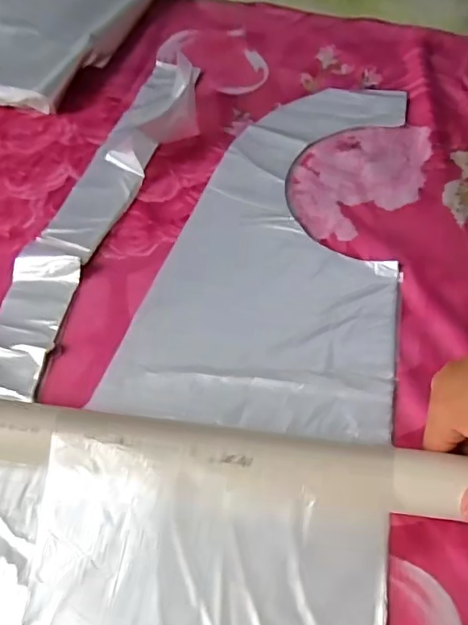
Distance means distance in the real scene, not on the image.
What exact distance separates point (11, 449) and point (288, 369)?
7.23 inches

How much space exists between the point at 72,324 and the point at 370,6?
533 millimetres

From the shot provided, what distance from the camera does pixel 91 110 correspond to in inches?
22.95

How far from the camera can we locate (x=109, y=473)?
333 millimetres

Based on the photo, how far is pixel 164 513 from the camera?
1.061ft

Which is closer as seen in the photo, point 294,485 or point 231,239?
point 294,485

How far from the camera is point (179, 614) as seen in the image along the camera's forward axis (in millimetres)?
308

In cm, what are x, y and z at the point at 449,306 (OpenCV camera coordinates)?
(17.6, -0.4, 40.8)

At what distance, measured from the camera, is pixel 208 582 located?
313 millimetres

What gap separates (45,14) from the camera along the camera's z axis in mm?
655

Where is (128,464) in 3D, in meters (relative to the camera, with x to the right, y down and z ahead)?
(-0.059, 0.092, 0.331)

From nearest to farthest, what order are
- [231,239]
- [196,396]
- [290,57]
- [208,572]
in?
[208,572] < [196,396] < [231,239] < [290,57]

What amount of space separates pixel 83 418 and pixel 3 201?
25.7 centimetres

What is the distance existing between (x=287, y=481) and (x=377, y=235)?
234 millimetres

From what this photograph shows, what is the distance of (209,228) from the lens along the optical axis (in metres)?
0.473

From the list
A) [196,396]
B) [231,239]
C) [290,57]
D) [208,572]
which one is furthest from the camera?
[290,57]

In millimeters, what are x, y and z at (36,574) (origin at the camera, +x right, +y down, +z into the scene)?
(-110, 154, 330)

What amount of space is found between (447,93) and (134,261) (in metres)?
0.377

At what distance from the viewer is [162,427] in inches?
13.35

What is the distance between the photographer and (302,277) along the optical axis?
17.37 inches

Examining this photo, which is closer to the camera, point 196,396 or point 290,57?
point 196,396

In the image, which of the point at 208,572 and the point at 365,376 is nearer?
the point at 208,572

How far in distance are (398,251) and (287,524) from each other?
0.243 metres
